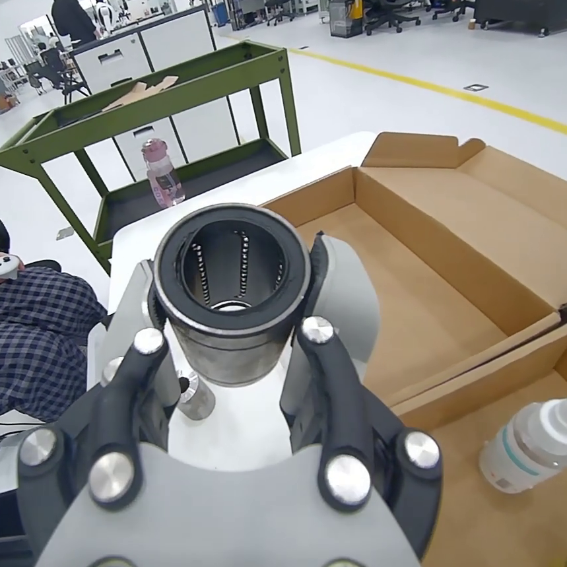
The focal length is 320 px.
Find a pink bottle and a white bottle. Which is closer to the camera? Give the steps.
Pink bottle: pixel (167, 190), depth ~ 102.1 cm
White bottle: pixel (546, 437), depth ~ 15.6 cm
Compare the depths: 15.6 < 102.1
Closer to the camera: white bottle
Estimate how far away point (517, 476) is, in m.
0.188
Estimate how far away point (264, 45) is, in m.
0.818
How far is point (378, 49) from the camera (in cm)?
319.5
